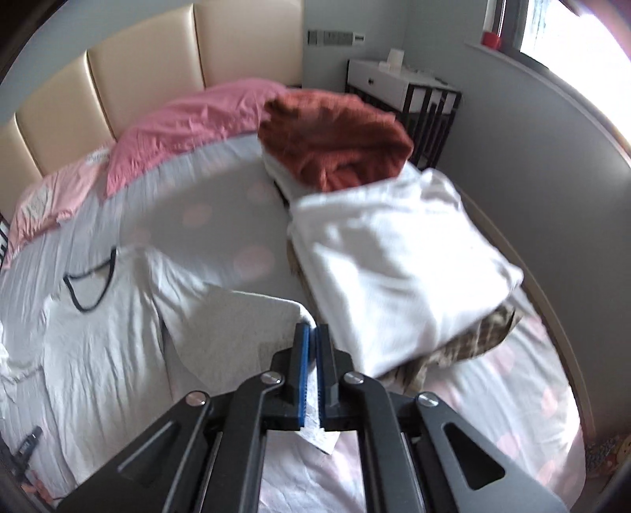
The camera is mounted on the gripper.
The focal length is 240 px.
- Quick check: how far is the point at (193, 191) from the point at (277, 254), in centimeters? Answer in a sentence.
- From the point at (193, 191) to the point at (277, 254) it is 28.9 cm.
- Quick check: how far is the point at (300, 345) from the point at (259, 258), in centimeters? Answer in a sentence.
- From the point at (300, 345) to the point at (259, 258) it is 32.9 cm.
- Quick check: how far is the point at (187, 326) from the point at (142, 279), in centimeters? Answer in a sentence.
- From the point at (187, 326) to the point at (142, 279) it is 15.8 cm.
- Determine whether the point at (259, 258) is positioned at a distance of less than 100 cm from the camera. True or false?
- True.
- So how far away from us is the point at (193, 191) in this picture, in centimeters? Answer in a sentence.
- The camera is separated from the point at (193, 191) by 51.2 cm.
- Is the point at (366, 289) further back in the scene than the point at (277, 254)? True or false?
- False.
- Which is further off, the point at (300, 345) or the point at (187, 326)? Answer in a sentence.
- Of the pair the point at (300, 345) and the point at (187, 326), the one farther out is the point at (187, 326).
